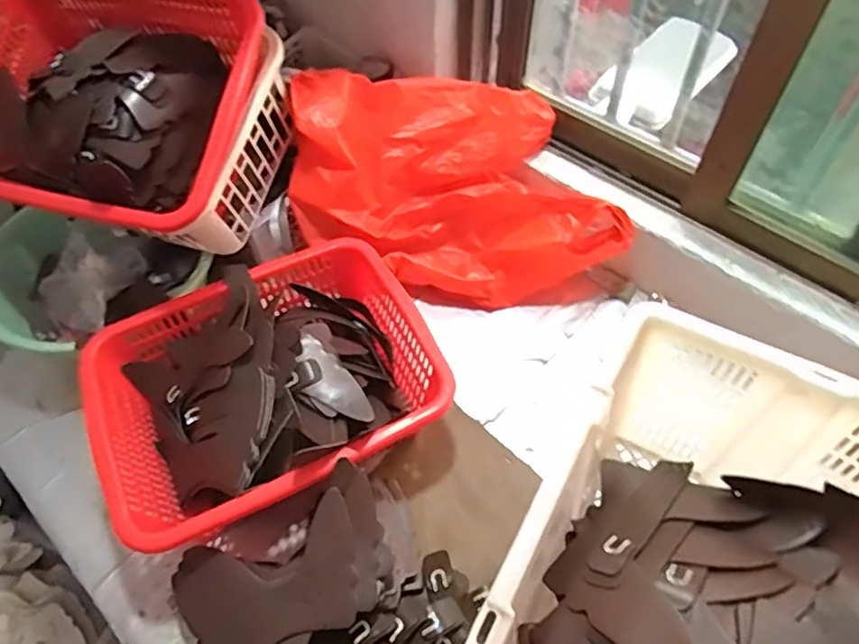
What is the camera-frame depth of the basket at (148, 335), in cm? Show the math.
Edge pixels: (91, 460), (422, 318)
True size across the view: about 44.3 cm
Apparent size = sqrt((422 - 91)^2 + (460 - 318)^2) = 360 px
Focal length: about 610 px
Distance from the camera = focal length * true size / apparent size = 610 * 44.3 / 360 = 75.1 cm
